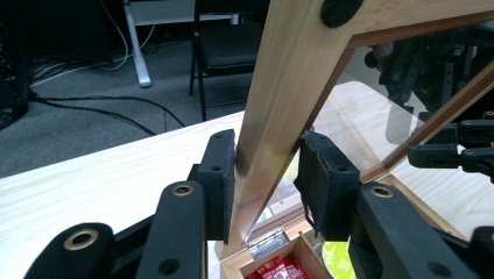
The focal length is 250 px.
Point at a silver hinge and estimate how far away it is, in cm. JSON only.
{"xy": [273, 241], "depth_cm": 23.4}
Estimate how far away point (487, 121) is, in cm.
23.9
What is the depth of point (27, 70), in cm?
153.5
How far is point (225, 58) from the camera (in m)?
1.10
